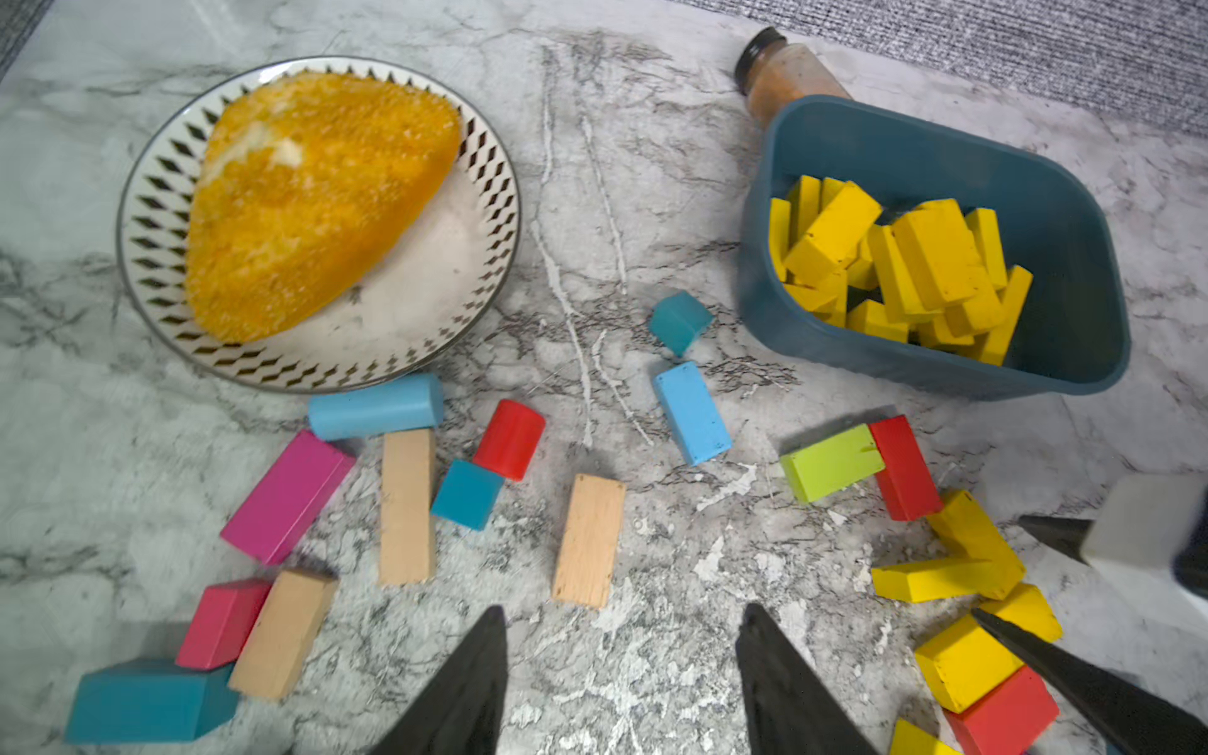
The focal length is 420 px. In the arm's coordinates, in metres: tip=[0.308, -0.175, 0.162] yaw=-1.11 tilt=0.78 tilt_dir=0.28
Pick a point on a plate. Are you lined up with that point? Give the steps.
Plate: at (430, 289)
Where the gripper would land if lowered straight down: (574, 566)
Gap right in the picture ≈ -0.091 m
Gap up in the picture ≈ 0.149 m
Picture right, in the arm's axes = (cos(yaw), sin(yaw)) = (cos(-1.11), sin(-1.11)) = (0.445, -0.896)
Picture up, in the arm's axes = (-sin(yaw), cos(yaw)) = (0.896, 0.445)
Move = gap right · picture right + gap up · picture up = -0.091 · (0.445, -0.896) + 0.149 · (0.896, 0.445) = (0.093, 0.148) m
Target = tip + move = (0.308, -0.175) + (0.093, 0.148) = (0.401, -0.027) m
Distance to move = √(0.093² + 0.148²) = 0.175 m
Lined up (within 0.02 m)? 0.175 ≥ 0.02, so no
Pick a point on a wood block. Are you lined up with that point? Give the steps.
Wood block: at (598, 496)
Where the gripper would land if lowered straight down: (574, 566)
Gap right in the picture ≈ 0.012 m
Gap up in the picture ≈ 0.032 m
Picture right, in the arm's axes = (cos(yaw), sin(yaw)) = (cos(-1.11), sin(-1.11)) = (0.445, -0.896)
Picture up, in the arm's axes = (-sin(yaw), cos(yaw)) = (0.896, 0.445)
Move = gap right · picture right + gap up · picture up = 0.012 · (0.445, -0.896) + 0.032 · (0.896, 0.445) = (0.034, 0.003) m
Target = tip + move = (0.308, -0.175) + (0.034, 0.003) = (0.342, -0.172) m
Distance to move = √(0.034² + 0.003²) = 0.034 m
Lined up (within 0.02 m)? 0.034 ≥ 0.02, so no
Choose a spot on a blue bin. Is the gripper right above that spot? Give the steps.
Blue bin: at (912, 161)
Where the gripper would land if lowered straight down: (574, 566)
Gap right in the picture ≈ 0.230 m
Gap up in the picture ≈ 0.248 m
Picture right, in the arm's axes = (cos(yaw), sin(yaw)) = (cos(-1.11), sin(-1.11)) = (0.445, -0.896)
Picture up, in the arm's axes = (-sin(yaw), cos(yaw)) = (0.896, 0.445)
Move = gap right · picture right + gap up · picture up = 0.230 · (0.445, -0.896) + 0.248 · (0.896, 0.445) = (0.325, -0.096) m
Target = tip + move = (0.308, -0.175) + (0.325, -0.096) = (0.633, -0.271) m
Distance to move = √(0.325² + (-0.096)²) = 0.339 m
Lined up (within 0.02 m)? 0.339 ≥ 0.02, so no
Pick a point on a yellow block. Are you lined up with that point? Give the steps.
Yellow block: at (991, 344)
Where the gripper would land if lowered straight down: (574, 566)
Gap right in the picture ≈ 0.273 m
Gap up in the picture ≈ 0.125 m
Picture right, in the arm's axes = (cos(yaw), sin(yaw)) = (cos(-1.11), sin(-1.11)) = (0.445, -0.896)
Picture up, in the arm's axes = (-sin(yaw), cos(yaw)) = (0.896, 0.445)
Move = gap right · picture right + gap up · picture up = 0.273 · (0.445, -0.896) + 0.125 · (0.896, 0.445) = (0.233, -0.189) m
Target = tip + move = (0.308, -0.175) + (0.233, -0.189) = (0.541, -0.364) m
Distance to move = √(0.233² + (-0.189)²) = 0.300 m
Lined up (within 0.02 m)? 0.300 ≥ 0.02, so no
